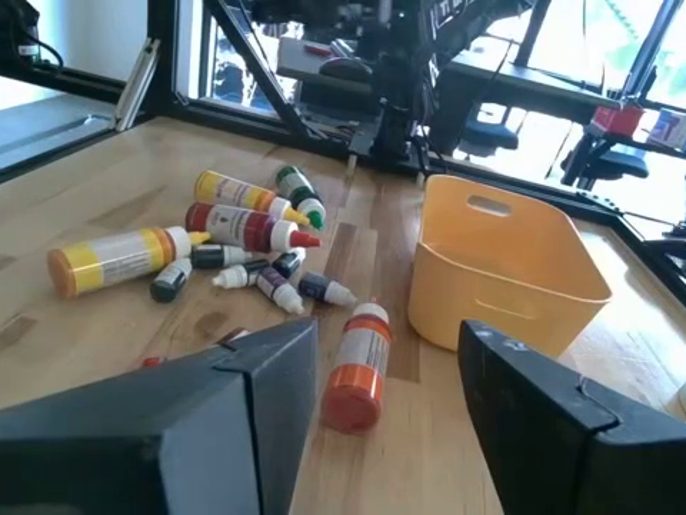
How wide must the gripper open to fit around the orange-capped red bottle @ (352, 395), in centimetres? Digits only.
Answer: 3
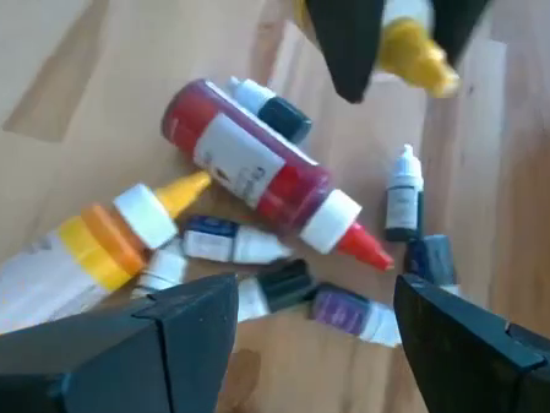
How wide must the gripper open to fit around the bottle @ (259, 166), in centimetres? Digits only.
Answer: 3
